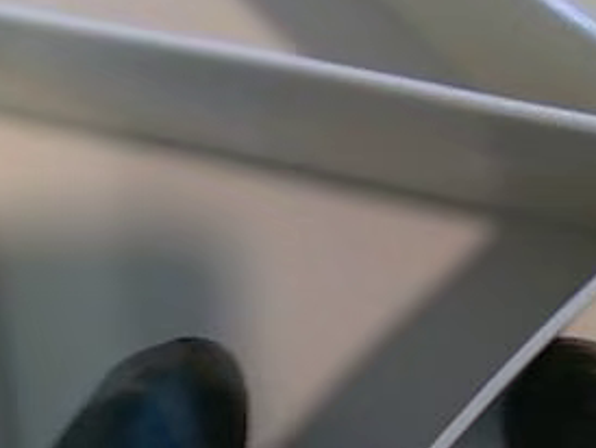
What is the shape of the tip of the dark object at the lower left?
Rounded
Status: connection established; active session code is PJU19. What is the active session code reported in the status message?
The active session code is PJU19.
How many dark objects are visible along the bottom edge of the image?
Two
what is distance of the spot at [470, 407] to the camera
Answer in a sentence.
I'd say 8.5 cm.
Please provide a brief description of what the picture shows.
The picture is a blurry close-up of a grey band crossing above a beige surface with grey shadows, with dark objects at the bottom edge.
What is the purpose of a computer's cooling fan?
A cooling fan moves air through the computer to prevent its components from overheating.
